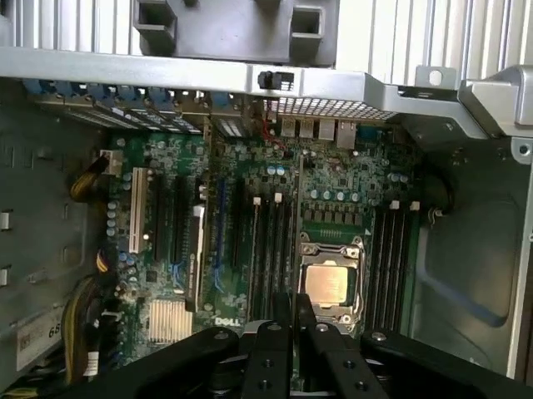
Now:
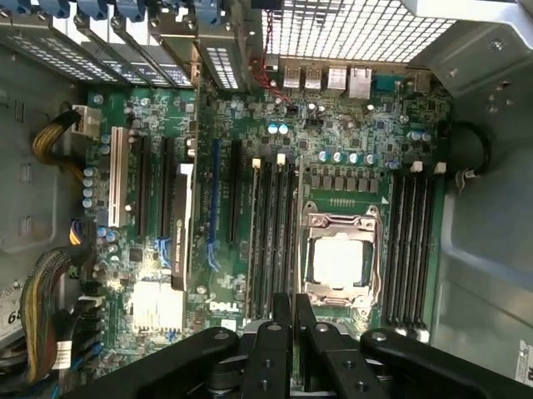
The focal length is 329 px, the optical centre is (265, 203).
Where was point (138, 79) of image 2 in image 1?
[156, 127]
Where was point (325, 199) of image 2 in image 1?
[316, 230]
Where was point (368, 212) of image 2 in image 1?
[353, 242]
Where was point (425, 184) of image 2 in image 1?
[402, 218]
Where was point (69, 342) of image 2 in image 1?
[97, 353]
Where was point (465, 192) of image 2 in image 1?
[435, 227]
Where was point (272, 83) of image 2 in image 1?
[271, 131]
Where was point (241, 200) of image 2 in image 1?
[243, 230]
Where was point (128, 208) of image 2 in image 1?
[146, 237]
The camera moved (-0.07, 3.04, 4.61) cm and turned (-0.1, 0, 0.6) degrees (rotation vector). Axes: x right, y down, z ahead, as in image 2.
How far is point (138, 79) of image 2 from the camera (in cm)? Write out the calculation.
In image 1: (156, 127)
Lens distortion: small
Without the rotation = (156, 127) rotated by (0.1, 0, -0.6) degrees = (155, 128)
Parallax in y = 128 - 79 = 49 px
Pixels from centre = 128 - 203 = -75 px
Depth = (focal length * move down - pixels from centre * move ahead) / parallax = (329 * 3.04 - (-75) * 4.61) / 49 = (1000.16 - (-345.75)) / 49 = 1345.91 / 49 = 27.5 cm
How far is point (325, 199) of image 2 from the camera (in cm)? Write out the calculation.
In image 1: (316, 230)
Lens distortion: small
Without the rotation = (316, 230) rotated by (0.1, 0, -0.6) degrees = (316, 229)
Parallax in y = 229 - 199 = 30 px
Pixels from centre = 229 - 203 = 26 px
Depth = (focal length * move down - pixels from centre * move ahead) / parallax = (329 * 3.04 - 26 * 4.61) / 30 = (1000.16 - 119.86) / 30 = 880.3 / 30 = 29.3 cm
